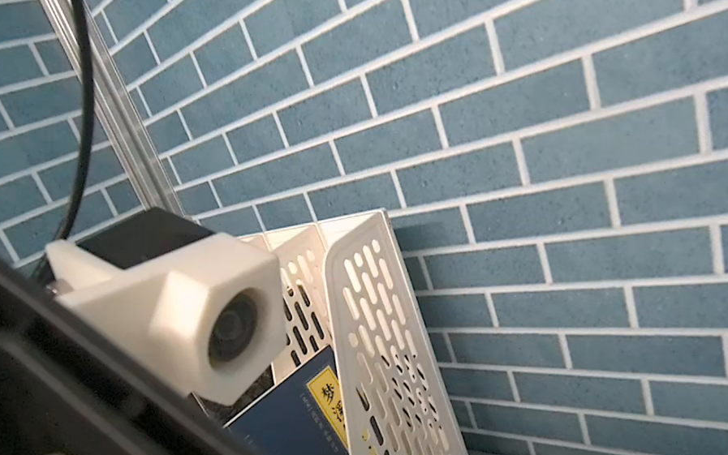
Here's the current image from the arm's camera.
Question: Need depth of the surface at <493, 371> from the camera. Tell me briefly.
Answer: The surface at <493, 371> appears at a camera distance of 54.1 cm.

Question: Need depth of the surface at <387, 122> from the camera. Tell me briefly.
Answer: The surface at <387, 122> appears at a camera distance of 51.4 cm.

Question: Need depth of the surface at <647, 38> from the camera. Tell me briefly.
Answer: The surface at <647, 38> appears at a camera distance of 37.8 cm.

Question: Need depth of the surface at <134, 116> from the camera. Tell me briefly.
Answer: The surface at <134, 116> appears at a camera distance of 75.1 cm.

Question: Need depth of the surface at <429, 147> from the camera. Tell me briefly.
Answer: The surface at <429, 147> appears at a camera distance of 49.8 cm.

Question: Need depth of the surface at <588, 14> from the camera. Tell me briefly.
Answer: The surface at <588, 14> appears at a camera distance of 39.6 cm.

